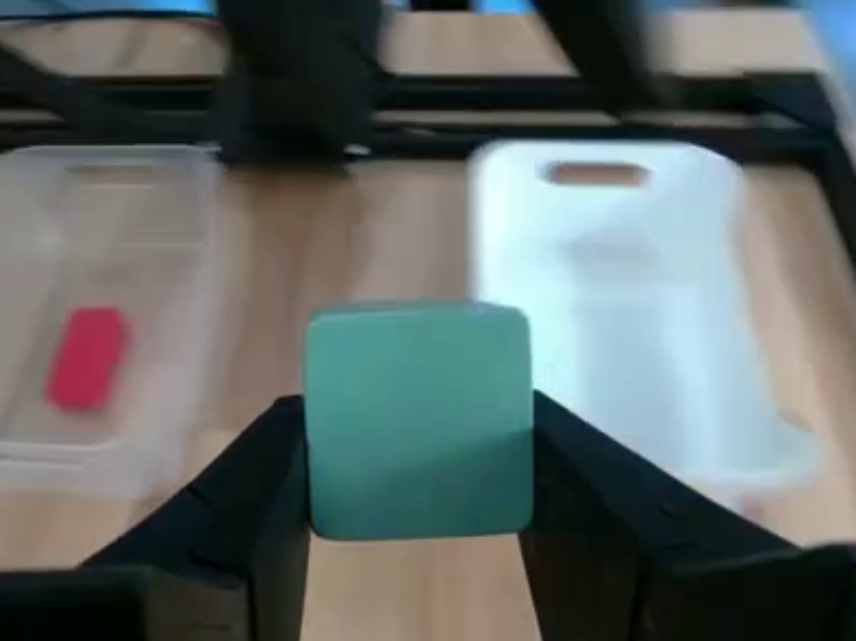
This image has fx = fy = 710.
Quick one: is the small teal block @ <420, 368> farther from the lens than the red block @ <92, 346>, or closer? Closer
Pretend the robot grabs the red block @ <92, 346> and brings it to the small teal block @ <420, 368>. Does the gripper carry it left or right in the frame? Right
Does the red block @ <92, 346> have a width below 80 mm? Reply YES or NO. YES
Can you confirm whether the small teal block @ <420, 368> is wider than 17 mm? Reply YES or NO. YES
